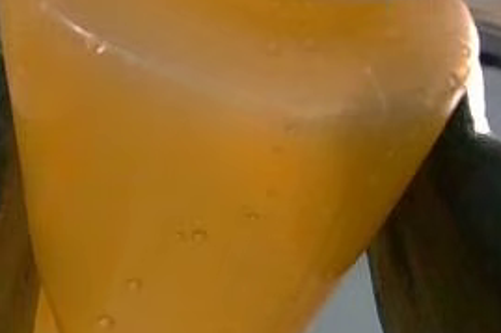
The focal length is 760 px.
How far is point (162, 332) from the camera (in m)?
0.080
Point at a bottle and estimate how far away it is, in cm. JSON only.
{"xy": [241, 34], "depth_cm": 6.1}
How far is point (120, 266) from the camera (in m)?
0.074
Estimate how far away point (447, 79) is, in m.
0.067
